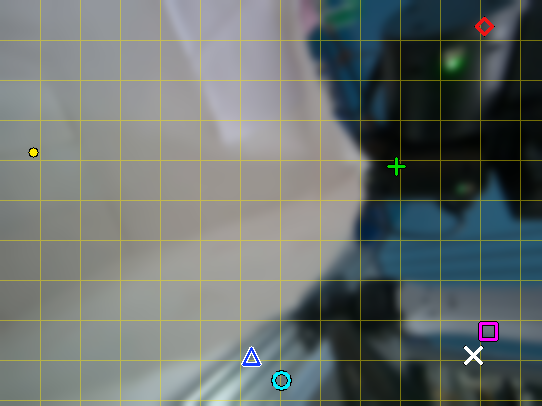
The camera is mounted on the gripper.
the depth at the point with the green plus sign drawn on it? Around 17.9cm.
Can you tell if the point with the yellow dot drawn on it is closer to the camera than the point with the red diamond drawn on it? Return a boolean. False
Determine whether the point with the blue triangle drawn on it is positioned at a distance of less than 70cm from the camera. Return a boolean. True
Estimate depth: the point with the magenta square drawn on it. 33.4cm or so.
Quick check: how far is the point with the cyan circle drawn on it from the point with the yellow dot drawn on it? It comes to 43.8cm.
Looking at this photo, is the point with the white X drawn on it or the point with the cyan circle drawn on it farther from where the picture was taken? the point with the white X drawn on it
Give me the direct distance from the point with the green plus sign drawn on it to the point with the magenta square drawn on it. About 29.6cm apart.
